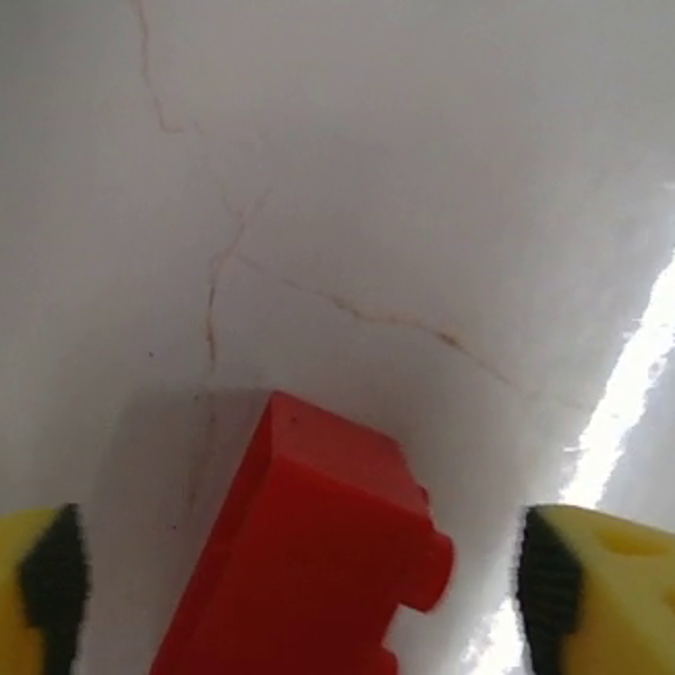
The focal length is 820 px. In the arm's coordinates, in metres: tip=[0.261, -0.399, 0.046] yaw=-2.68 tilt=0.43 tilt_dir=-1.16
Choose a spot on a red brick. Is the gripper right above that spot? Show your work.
Red brick: at (284, 628)
Going straight down, the gripper lands at: (298, 546)
Error right in the picture ≈ -0.001 m
Error up in the picture ≈ -0.007 m
Picture right, in the arm's axes = (cos(yaw), sin(yaw)) = (cos(-2.68), sin(-2.68)) = (-0.895, -0.445)
Picture up, in the arm's axes = (-sin(yaw), cos(yaw)) = (0.445, -0.895)
Move = error right * picture right + error up * picture up = -0.001 * (-0.895, -0.445) + (-0.007) * (0.445, -0.895) = (-0.002, 0.007) m
Goal = tip + move = (0.261, -0.399) + (-0.002, 0.007) = (0.259, -0.392) m
Length of the move = sqrt((-0.002)^2 + 0.007^2) = 0.007 m
Lined up (within 0.02 m)? 0.007 < 0.02, so yes
